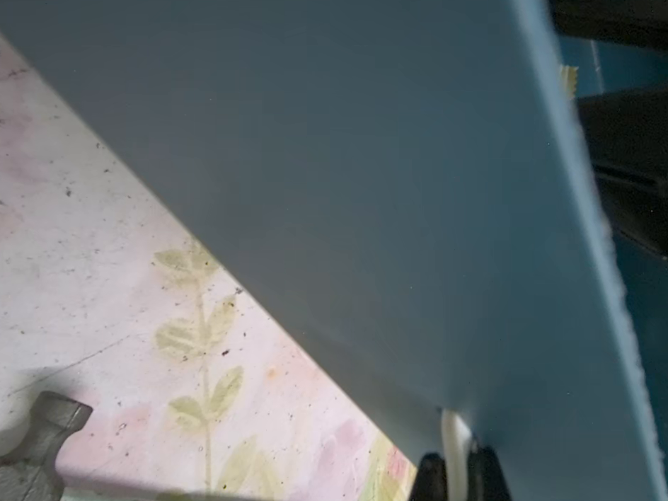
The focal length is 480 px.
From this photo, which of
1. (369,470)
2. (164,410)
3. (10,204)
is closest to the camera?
(10,204)

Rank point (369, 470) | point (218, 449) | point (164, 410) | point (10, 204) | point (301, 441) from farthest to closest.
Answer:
point (369, 470), point (301, 441), point (218, 449), point (164, 410), point (10, 204)

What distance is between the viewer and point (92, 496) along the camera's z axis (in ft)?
0.72

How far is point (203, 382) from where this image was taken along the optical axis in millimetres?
258

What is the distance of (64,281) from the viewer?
0.706 feet

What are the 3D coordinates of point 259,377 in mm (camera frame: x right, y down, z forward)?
(-35, 63, 281)

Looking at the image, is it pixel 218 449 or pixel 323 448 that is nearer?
pixel 218 449

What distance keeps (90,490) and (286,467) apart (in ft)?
0.34

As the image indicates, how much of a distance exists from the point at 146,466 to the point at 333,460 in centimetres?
12.0

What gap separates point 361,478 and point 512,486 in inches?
10.03

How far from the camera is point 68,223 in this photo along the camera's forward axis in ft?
0.71

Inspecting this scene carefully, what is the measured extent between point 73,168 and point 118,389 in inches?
3.38

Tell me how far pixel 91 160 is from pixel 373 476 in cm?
25.6

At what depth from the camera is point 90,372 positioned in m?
0.22

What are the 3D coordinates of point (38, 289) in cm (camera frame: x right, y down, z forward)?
(-10.3, 1.2, 21.0)

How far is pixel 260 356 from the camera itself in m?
0.28

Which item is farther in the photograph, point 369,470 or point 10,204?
point 369,470

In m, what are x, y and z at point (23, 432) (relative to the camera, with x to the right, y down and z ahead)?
(-0.105, 0.059, 0.210)

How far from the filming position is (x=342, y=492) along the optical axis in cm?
32.9

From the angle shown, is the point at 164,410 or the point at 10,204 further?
the point at 164,410

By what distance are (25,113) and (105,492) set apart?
142 millimetres

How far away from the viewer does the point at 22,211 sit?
20.5 cm

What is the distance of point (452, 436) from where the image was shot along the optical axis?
9.2 cm
